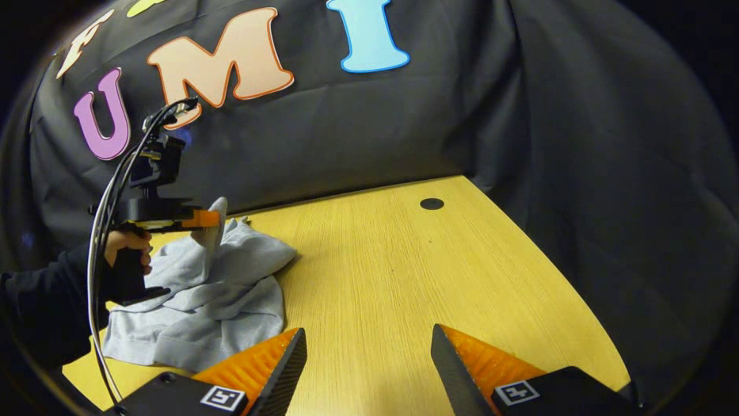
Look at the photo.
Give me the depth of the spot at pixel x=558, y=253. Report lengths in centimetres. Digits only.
63.3
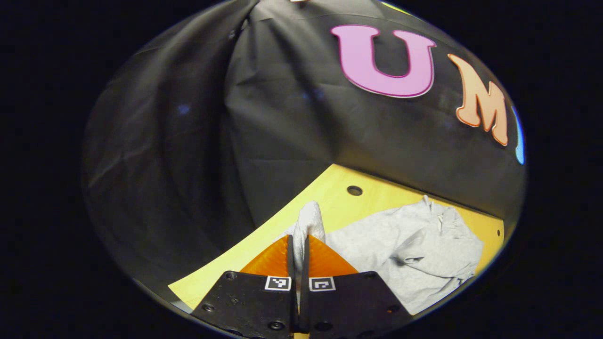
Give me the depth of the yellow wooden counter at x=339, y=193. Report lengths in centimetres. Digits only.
44.0
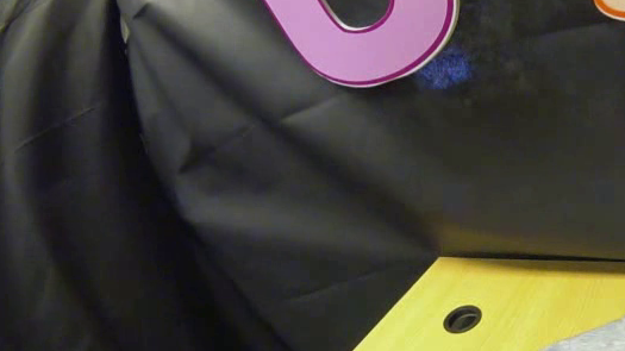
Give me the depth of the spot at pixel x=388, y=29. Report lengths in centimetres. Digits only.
38.1
